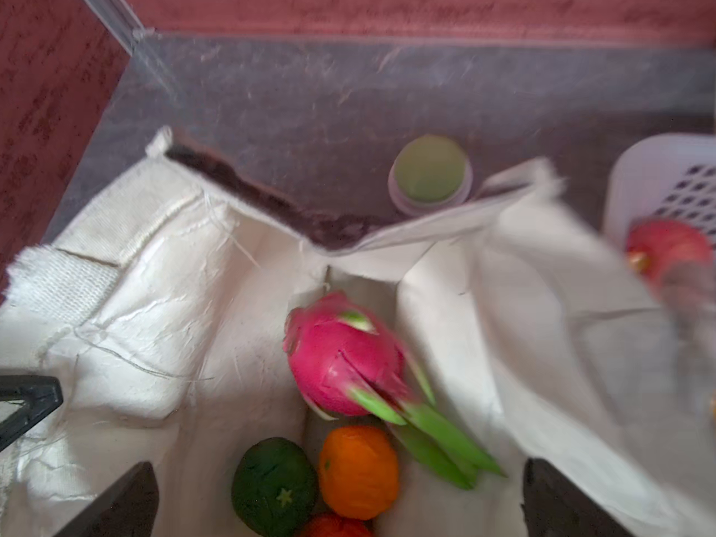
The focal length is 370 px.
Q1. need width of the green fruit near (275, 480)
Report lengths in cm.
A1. ~6 cm.

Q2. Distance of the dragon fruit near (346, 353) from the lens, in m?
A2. ~0.28 m.

